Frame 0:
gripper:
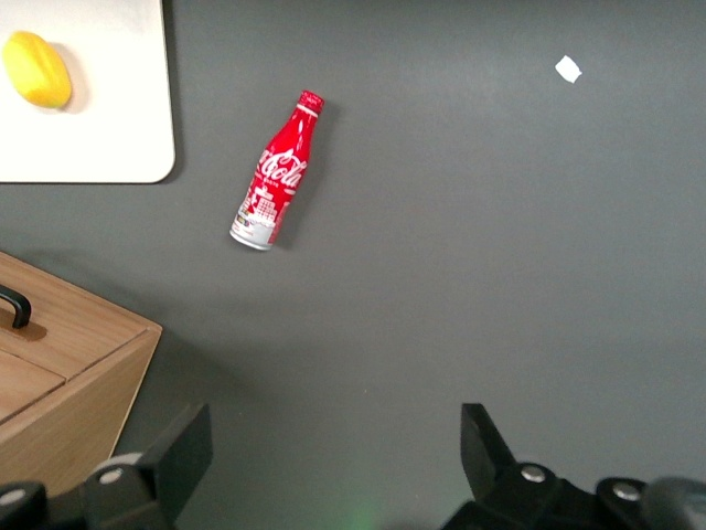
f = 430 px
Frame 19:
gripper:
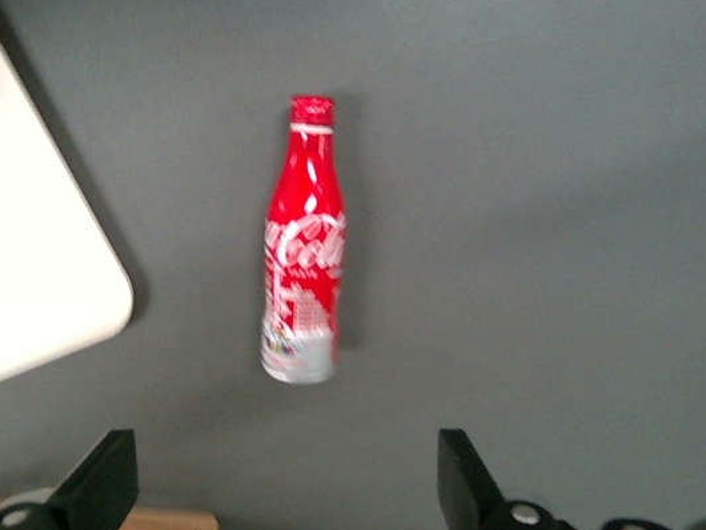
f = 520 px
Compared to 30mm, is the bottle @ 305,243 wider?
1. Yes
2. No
1
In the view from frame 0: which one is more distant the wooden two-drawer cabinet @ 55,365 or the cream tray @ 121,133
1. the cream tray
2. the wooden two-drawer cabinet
1
